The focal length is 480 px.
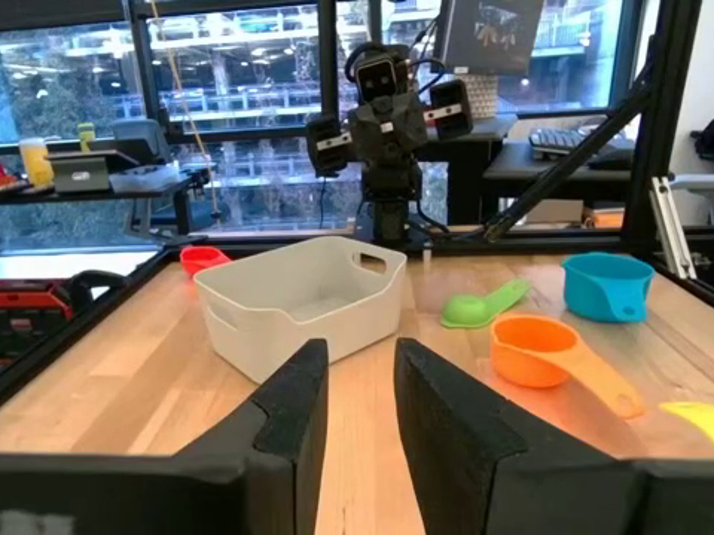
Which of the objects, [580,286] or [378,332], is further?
[580,286]

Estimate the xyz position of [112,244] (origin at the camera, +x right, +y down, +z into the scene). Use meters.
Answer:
(-1.824, -0.172, 3.432)

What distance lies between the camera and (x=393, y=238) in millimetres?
760

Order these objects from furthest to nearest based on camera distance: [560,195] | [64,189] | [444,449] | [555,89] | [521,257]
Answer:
[555,89] → [64,189] → [560,195] → [521,257] → [444,449]

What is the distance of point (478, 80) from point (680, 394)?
110.1cm

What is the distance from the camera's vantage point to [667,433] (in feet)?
1.23

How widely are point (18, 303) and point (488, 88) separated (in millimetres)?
2079

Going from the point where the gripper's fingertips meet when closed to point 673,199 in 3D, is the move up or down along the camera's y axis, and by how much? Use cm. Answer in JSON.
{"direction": "up", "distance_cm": 11.4}

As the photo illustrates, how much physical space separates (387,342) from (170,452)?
24.3 cm

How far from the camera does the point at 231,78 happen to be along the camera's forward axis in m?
3.14

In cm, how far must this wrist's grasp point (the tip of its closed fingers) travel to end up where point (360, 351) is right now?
39.1

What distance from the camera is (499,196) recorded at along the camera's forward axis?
43.95 inches

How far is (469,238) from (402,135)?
0.28 metres

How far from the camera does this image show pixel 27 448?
0.35m

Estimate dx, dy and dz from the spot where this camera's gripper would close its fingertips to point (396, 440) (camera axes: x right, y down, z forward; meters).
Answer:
(0.029, 0.111, 0.257)

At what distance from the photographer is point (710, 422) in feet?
1.03

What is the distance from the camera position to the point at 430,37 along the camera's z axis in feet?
3.55

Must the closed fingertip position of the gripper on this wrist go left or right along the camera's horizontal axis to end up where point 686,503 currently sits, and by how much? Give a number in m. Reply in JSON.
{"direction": "right", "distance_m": 0.024}

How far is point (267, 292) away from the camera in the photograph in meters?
0.57

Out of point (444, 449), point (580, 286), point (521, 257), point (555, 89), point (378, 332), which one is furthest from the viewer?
point (555, 89)

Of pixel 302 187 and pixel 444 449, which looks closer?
pixel 444 449

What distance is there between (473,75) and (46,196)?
179.6cm

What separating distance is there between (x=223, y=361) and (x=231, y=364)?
0.039 feet

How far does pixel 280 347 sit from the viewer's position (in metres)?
0.42

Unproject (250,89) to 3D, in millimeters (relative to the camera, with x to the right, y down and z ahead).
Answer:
(-712, -1181, 3157)

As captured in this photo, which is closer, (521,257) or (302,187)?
(521,257)

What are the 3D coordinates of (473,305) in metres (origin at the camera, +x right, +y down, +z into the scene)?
(0.128, 0.042, 0.549)
